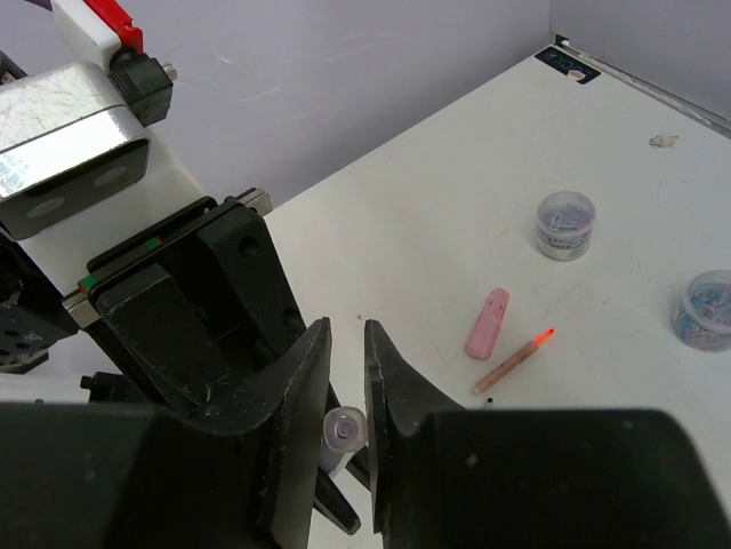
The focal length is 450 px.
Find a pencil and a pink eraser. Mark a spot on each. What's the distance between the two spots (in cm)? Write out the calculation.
Pencil: pixel (515, 360), depth ≈ 45.8 cm
Pink eraser: pixel (487, 324), depth ≈ 48.5 cm
Gap in the image plane ≈ 4.2 cm
Depth gap = 48.5 - 45.8 = 2.7 cm
Total distance = √(gap in the image plane² + depth gap²) = √(4.2² + 2.7²) = 5.0 cm
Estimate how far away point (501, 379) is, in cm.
45.7
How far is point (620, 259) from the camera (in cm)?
48.8
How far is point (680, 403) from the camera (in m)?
0.40
